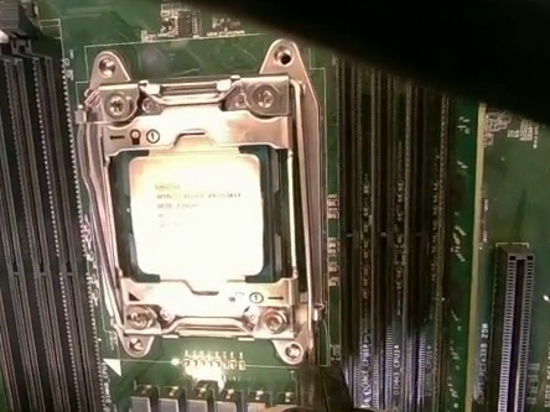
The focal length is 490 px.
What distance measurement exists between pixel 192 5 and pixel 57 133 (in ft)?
0.196

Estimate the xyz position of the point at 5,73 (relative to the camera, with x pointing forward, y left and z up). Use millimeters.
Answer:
(158, 86, 42)

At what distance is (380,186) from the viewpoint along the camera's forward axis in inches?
5.77

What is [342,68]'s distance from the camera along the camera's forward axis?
14.4cm

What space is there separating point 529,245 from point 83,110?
0.472 feet

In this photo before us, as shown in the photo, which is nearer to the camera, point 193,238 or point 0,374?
point 193,238

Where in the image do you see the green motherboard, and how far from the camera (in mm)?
(195, 30), 151 mm

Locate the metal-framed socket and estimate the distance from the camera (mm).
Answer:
(292, 177), 148 mm

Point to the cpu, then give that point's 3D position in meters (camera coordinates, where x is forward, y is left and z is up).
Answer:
(200,220), at (0.152, 0.023, -0.005)

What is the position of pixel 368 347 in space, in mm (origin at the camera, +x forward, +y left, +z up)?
(156, -30, -46)

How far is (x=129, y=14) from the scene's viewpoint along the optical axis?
153 millimetres

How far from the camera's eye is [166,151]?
150 mm

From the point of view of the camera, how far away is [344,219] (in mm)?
150

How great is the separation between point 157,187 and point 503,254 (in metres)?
0.105

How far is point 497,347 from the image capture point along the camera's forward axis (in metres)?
0.149

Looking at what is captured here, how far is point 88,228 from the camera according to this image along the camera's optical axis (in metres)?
0.165

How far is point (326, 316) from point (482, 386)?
2.18 inches

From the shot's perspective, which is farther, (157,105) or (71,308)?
(71,308)

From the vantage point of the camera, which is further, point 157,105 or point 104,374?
point 104,374

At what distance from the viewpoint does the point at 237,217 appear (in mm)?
150
